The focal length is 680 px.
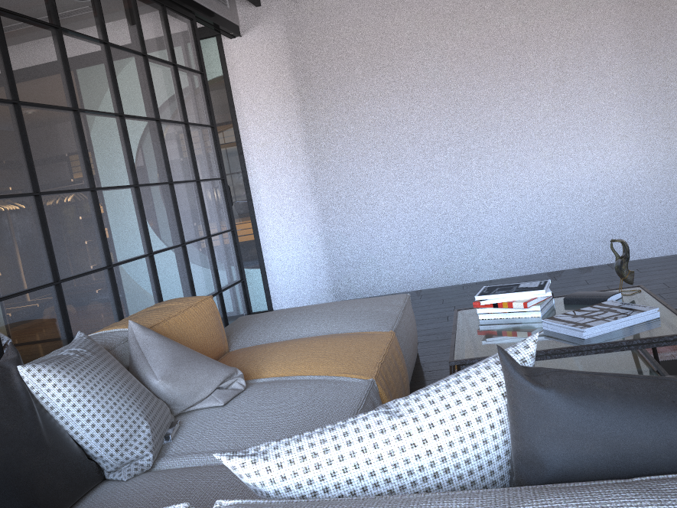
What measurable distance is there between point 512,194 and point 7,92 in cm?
393

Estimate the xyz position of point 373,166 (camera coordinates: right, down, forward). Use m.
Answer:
(0.30, -0.74, 5.72)

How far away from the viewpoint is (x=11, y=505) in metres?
1.40

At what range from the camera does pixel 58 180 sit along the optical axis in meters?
2.98

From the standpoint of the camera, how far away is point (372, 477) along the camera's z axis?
34.9 inches

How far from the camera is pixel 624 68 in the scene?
17.2ft

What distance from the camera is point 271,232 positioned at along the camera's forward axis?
19.6ft

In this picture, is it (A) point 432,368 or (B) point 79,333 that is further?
(A) point 432,368

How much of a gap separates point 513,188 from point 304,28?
7.16 ft

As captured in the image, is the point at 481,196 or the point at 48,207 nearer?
the point at 48,207

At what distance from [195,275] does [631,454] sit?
11.9ft

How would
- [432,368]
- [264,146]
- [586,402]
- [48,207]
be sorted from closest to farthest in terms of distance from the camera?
[586,402] < [48,207] < [432,368] < [264,146]

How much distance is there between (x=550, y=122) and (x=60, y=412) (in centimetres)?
467

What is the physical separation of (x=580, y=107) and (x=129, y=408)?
15.1 ft

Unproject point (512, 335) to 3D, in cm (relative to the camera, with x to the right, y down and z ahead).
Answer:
(60, 28, 232)

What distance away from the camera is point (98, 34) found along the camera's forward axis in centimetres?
351

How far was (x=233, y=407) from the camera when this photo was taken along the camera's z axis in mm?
2008

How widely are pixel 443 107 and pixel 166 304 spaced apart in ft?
11.2

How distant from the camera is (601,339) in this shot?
210 cm

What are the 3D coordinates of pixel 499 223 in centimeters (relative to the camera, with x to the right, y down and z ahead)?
(133, -26, 559)

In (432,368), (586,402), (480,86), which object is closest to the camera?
(586,402)

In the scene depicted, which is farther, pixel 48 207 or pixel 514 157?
pixel 514 157

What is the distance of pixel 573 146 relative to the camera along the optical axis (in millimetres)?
5397
